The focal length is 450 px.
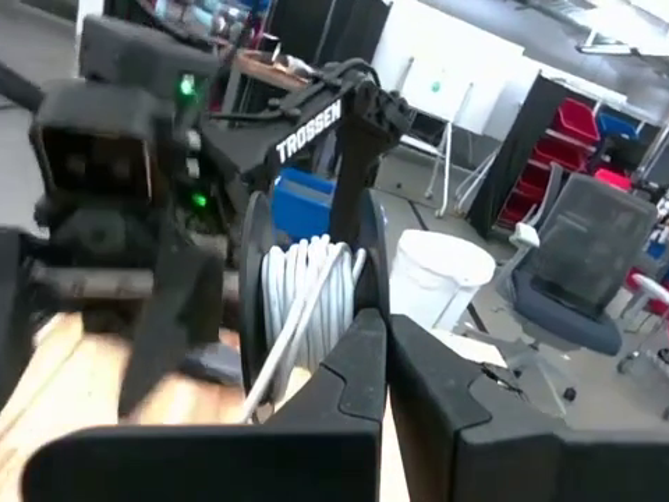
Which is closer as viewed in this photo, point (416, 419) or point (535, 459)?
point (535, 459)

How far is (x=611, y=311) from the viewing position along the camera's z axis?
91.51 inches

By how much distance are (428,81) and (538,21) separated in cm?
137.6

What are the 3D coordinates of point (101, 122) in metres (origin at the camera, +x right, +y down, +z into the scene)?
(-0.098, -0.054, 0.191)

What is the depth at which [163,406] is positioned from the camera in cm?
53.0

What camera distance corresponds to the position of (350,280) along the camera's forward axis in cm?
12.0

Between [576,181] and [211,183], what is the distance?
2.347 metres

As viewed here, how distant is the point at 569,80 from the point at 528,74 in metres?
0.523

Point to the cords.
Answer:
[307, 300]

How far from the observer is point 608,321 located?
2.134 metres

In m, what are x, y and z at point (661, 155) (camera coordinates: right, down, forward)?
(3.253, -0.949, 4.395)

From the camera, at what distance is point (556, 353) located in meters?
2.674

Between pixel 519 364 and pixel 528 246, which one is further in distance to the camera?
pixel 519 364

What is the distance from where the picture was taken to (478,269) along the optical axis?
1.882m

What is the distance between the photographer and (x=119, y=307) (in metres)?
0.231

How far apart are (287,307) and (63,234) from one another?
14.5 cm

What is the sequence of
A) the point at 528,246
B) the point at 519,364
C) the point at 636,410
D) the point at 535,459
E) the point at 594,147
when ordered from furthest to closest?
the point at 594,147
the point at 636,410
the point at 519,364
the point at 528,246
the point at 535,459

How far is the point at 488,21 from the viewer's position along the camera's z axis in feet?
15.763
